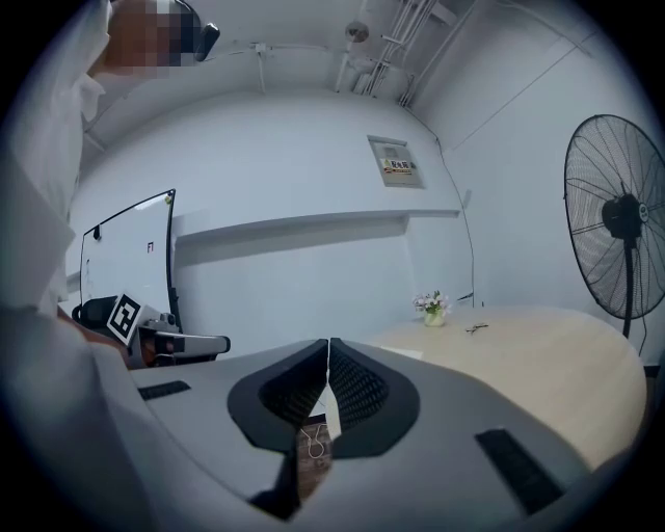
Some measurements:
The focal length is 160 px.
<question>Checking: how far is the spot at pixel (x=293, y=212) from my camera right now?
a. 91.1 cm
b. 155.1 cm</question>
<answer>a. 91.1 cm</answer>
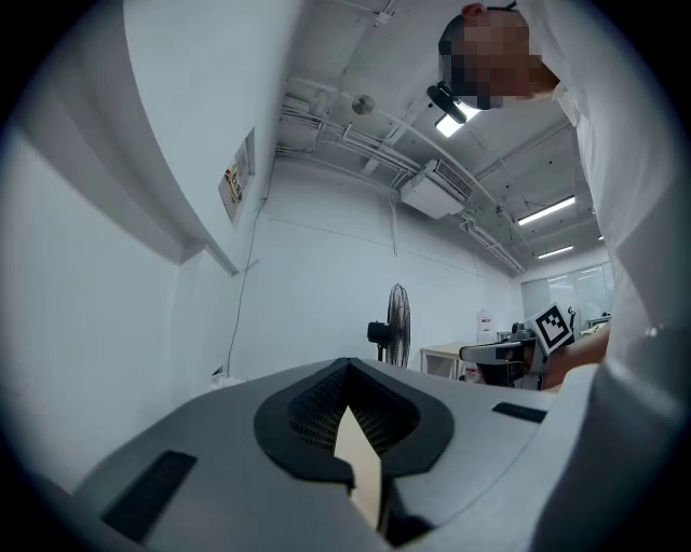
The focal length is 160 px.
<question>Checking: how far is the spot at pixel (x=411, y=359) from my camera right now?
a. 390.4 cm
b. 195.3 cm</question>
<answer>b. 195.3 cm</answer>
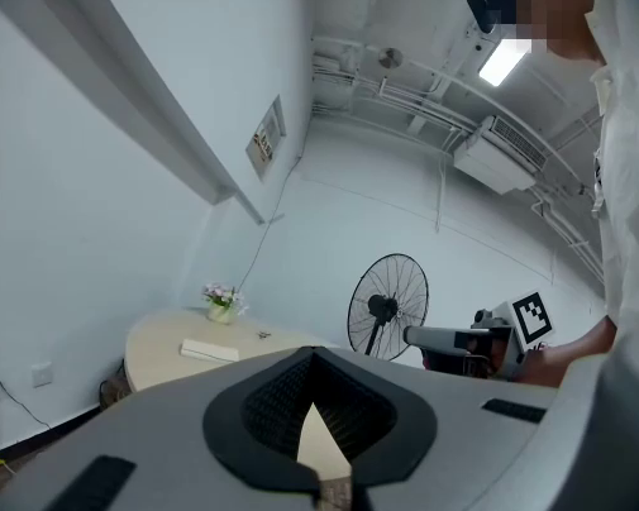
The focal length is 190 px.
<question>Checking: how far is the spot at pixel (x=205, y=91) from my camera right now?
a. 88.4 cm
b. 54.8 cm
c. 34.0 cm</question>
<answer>b. 54.8 cm</answer>
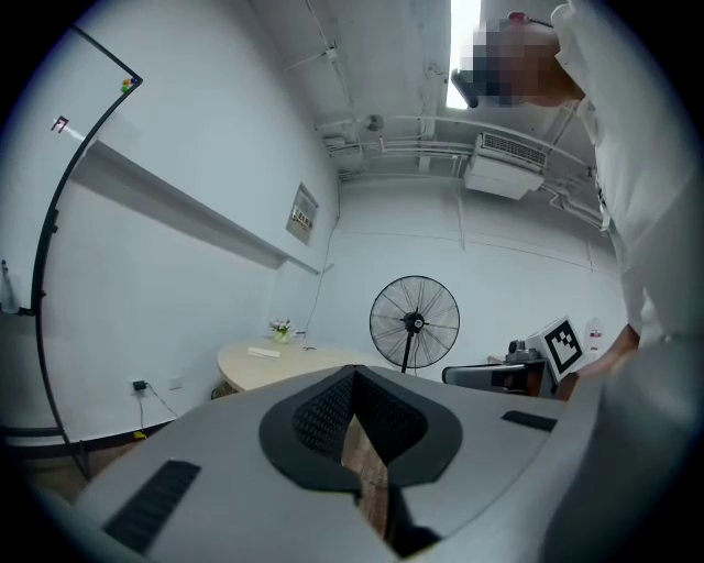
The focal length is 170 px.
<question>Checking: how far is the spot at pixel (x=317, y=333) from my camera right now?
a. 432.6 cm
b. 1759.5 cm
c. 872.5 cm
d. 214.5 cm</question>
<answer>d. 214.5 cm</answer>
